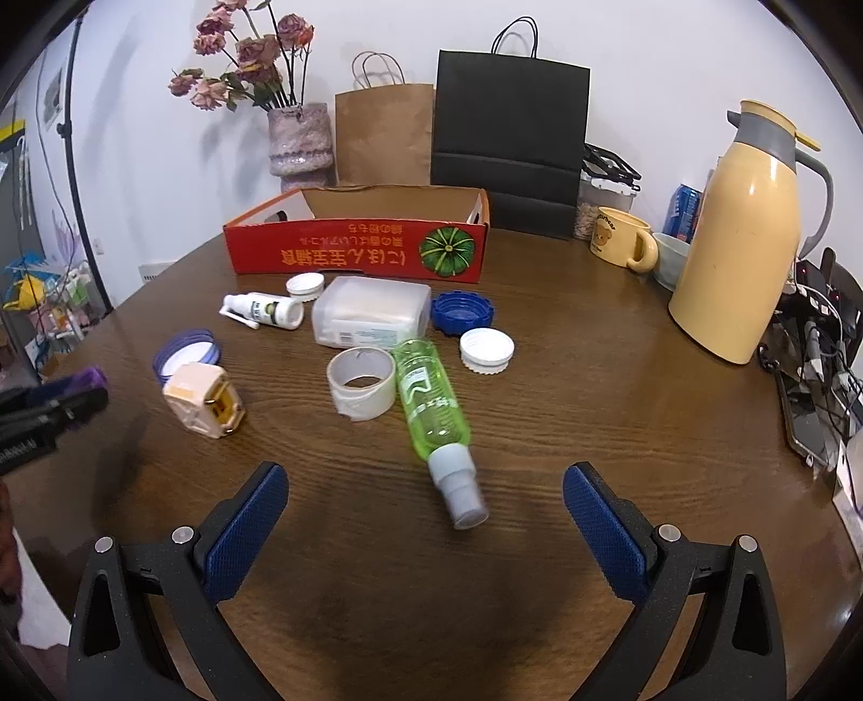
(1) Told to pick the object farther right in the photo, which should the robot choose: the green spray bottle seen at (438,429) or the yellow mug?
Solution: the yellow mug
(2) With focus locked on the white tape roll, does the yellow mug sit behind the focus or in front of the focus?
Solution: behind the focus
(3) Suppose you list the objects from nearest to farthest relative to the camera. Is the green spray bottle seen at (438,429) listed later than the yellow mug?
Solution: no
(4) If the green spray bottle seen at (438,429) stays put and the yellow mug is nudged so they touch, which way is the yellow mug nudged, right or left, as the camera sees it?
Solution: left
